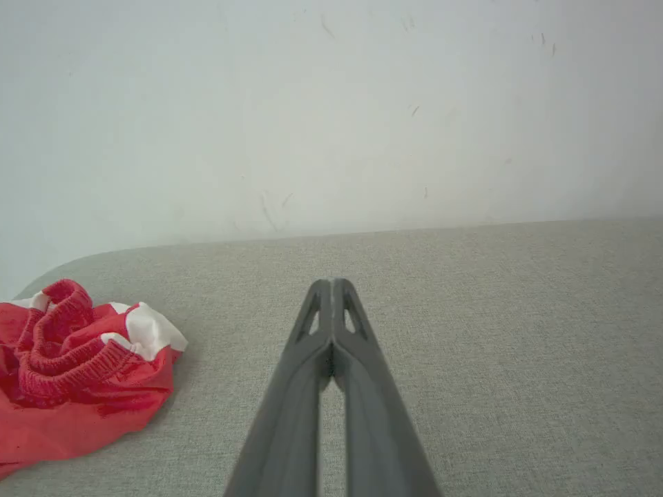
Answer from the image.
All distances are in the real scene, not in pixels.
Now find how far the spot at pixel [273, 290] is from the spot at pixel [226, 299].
About 4.7 cm apart.
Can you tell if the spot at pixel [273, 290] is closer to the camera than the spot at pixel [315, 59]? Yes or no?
yes
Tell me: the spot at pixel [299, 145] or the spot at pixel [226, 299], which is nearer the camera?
It looks like the spot at pixel [226, 299] is nearer.
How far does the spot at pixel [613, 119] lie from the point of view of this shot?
It's 48.6 cm away.
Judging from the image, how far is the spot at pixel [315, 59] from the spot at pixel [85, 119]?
Around 34.2 cm.
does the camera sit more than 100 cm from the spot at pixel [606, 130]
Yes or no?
no
